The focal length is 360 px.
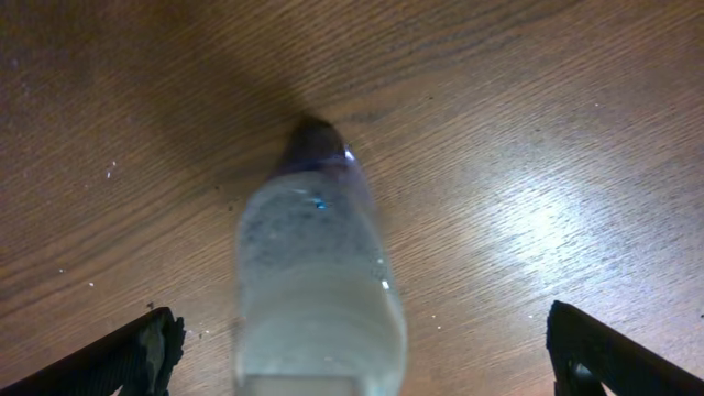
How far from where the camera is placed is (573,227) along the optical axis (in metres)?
0.21

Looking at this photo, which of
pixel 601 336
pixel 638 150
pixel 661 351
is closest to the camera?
pixel 601 336

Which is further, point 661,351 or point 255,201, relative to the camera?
point 661,351

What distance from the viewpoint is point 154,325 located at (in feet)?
0.27

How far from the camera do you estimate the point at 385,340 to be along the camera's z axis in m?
0.09

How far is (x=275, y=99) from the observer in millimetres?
182

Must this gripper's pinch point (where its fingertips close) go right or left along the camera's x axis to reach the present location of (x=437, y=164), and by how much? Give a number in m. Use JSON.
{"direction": "right", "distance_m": 0.049}

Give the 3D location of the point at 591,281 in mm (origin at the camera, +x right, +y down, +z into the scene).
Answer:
(154, 53, 224)

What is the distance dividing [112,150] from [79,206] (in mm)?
41

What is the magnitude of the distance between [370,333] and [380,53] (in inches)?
5.35

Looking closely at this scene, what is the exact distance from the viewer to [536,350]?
243mm

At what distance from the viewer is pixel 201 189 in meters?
0.20

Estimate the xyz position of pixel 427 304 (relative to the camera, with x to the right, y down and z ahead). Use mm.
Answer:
(50, 68, 227)

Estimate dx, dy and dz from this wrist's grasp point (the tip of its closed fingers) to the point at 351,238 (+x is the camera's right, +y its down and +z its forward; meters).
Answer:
(0.001, -0.024, 0.002)

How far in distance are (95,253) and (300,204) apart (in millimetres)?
181

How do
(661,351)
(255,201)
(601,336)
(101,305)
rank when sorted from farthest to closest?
(661,351)
(101,305)
(255,201)
(601,336)

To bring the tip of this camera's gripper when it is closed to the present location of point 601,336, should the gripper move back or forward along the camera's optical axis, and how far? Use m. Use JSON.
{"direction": "back", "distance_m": 0.021}

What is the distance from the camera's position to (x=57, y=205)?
19.9cm

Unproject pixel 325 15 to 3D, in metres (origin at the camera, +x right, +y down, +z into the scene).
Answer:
(-0.011, -0.086, 0.170)

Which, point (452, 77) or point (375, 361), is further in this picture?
point (452, 77)

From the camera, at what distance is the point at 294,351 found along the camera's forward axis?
88 mm

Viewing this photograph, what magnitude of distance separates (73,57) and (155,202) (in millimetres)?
81

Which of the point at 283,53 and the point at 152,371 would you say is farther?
the point at 283,53

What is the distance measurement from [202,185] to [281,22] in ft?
0.31

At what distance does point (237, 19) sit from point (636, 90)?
20.6cm

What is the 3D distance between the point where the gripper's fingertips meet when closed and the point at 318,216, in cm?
3.1

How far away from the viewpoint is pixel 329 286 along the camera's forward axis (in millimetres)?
91
